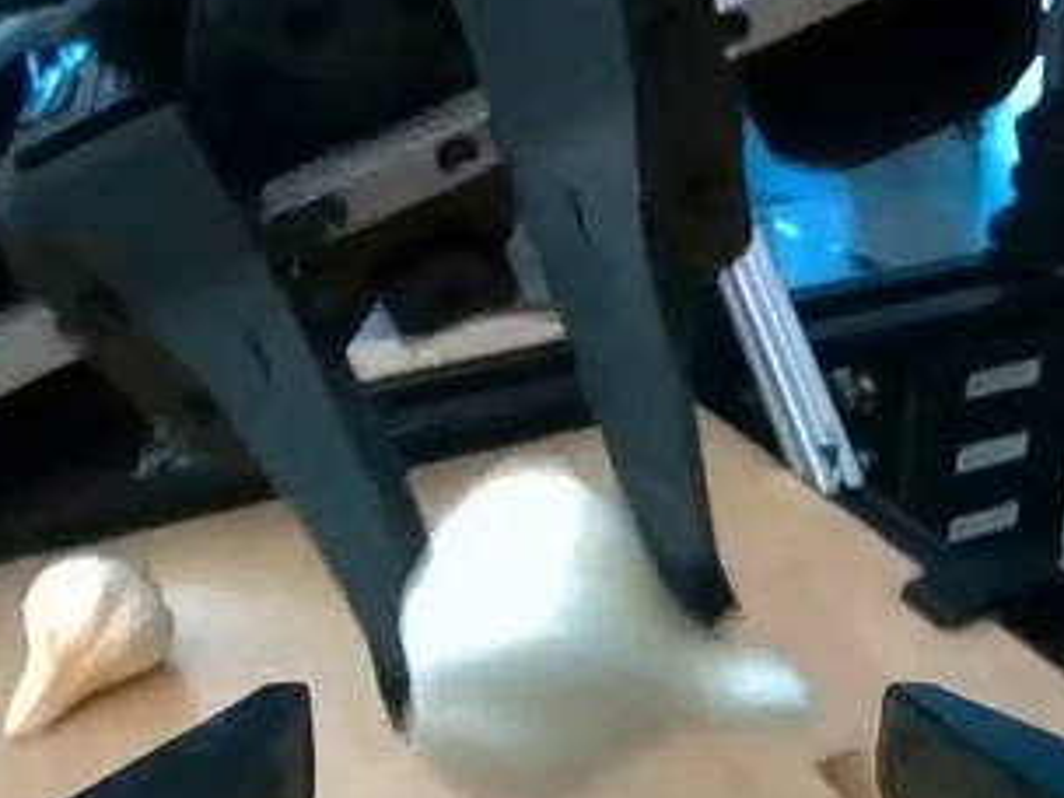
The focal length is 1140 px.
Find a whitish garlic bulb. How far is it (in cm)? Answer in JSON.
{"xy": [96, 614], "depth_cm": 36.8}
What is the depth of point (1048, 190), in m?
0.582
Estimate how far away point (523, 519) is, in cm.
11.2
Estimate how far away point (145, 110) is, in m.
0.154
